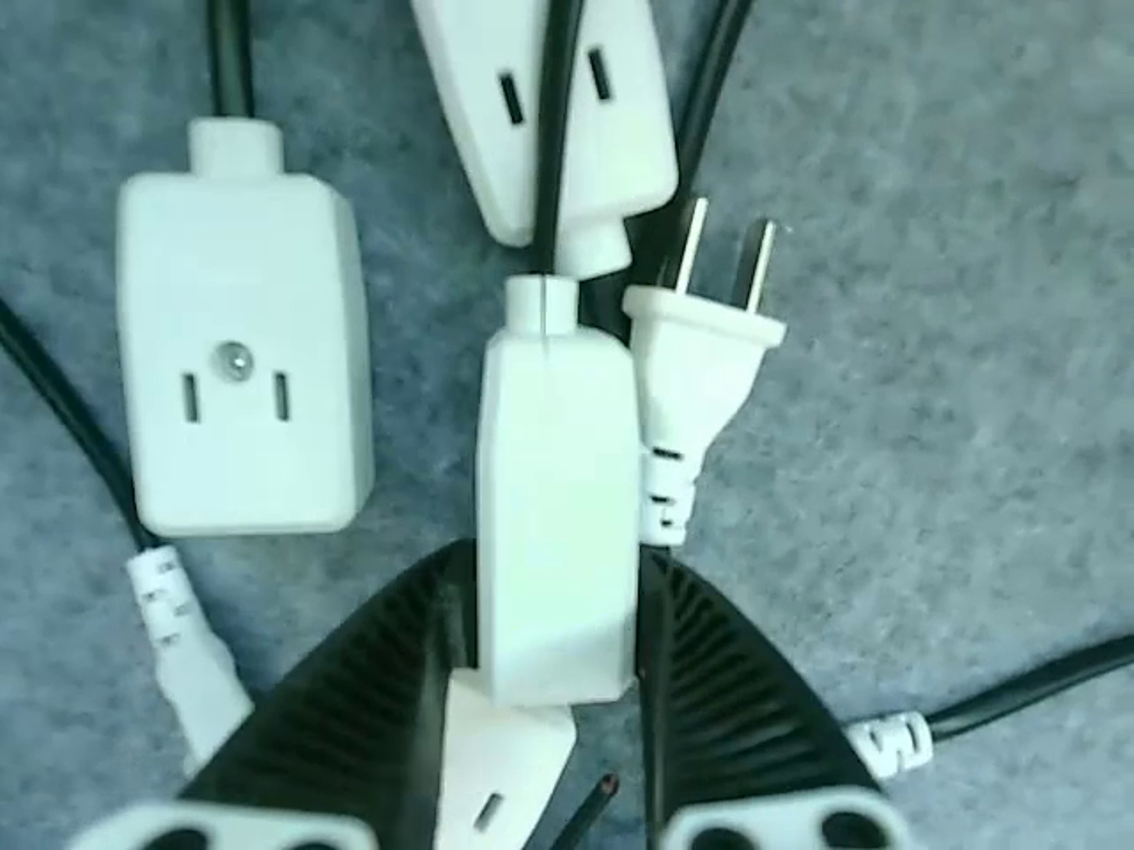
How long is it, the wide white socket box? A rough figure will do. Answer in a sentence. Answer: Along its longest axis, the wide white socket box measures 6 cm.
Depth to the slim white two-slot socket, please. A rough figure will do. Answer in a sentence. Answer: Judging by eye, the slim white two-slot socket is 11 cm from the camera.
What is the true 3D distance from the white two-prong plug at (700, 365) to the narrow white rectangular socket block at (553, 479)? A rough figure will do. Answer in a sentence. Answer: The real-world distance between the white two-prong plug and the narrow white rectangular socket block is approximately 3 cm.
